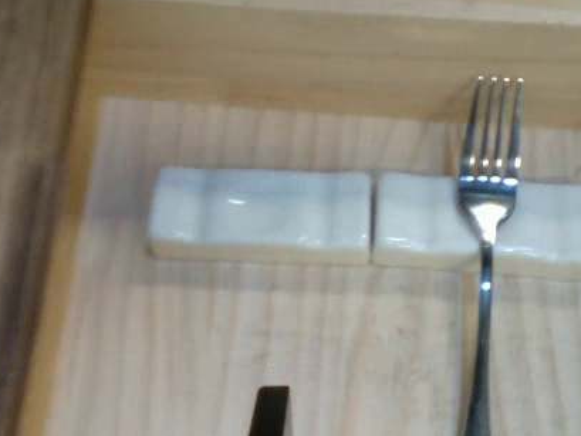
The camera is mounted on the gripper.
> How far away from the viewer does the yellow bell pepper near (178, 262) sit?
The camera can't see the yellow bell pepper from here.
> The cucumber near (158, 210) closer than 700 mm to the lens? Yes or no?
No cucumber in view, so I can't say.
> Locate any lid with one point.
No lid in view, so I can't say.
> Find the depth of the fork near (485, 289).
390 mm.
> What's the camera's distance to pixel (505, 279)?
I'd say 404 mm.
